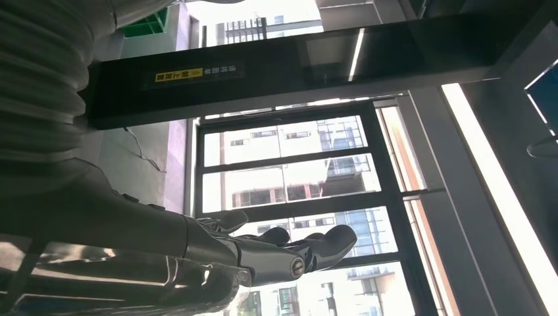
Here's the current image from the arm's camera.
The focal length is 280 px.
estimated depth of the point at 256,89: 488 mm
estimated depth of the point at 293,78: 494 mm
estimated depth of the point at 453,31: 509 mm
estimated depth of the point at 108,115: 461 mm
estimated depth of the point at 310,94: 489 mm
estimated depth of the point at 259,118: 3337 mm
